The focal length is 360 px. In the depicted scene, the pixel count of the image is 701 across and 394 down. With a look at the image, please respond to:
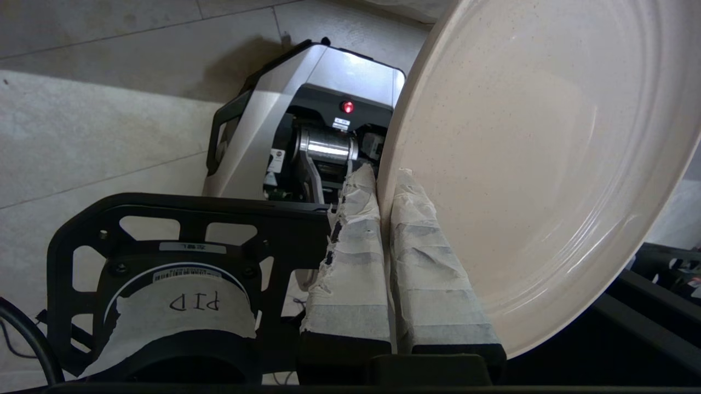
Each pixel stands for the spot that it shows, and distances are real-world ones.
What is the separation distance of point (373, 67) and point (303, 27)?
27.5cm

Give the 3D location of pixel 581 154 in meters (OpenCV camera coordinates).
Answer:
(0.127, -0.027, 0.194)

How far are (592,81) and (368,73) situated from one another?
0.724 metres

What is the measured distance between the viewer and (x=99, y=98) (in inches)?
35.23

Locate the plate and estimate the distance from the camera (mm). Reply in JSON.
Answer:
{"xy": [526, 163], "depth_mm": 181}

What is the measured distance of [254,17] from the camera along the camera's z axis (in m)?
0.925

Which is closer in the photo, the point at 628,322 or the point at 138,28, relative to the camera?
the point at 628,322

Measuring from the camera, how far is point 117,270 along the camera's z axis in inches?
8.05

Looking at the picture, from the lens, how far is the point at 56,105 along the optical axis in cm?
87.0

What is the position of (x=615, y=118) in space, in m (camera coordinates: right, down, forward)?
(0.144, -0.046, 0.191)

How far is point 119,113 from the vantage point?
0.926m

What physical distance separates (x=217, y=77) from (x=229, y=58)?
6.1 cm

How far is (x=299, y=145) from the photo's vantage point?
2.985 ft

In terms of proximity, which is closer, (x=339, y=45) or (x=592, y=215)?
(x=592, y=215)

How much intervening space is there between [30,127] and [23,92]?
0.280ft

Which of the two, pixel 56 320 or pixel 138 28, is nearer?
pixel 56 320

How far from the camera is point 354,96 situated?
33.86 inches

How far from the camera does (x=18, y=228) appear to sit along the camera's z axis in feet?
3.192
